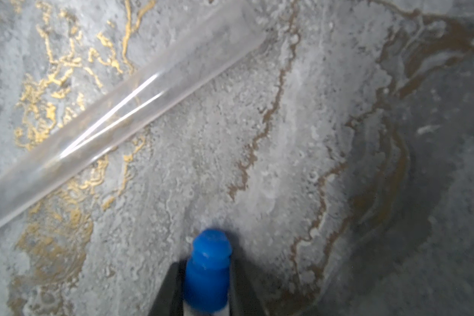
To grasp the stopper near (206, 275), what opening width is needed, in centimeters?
Probably around 1.5 centimeters.

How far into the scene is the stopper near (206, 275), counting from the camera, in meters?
Its depth is about 0.083 meters.

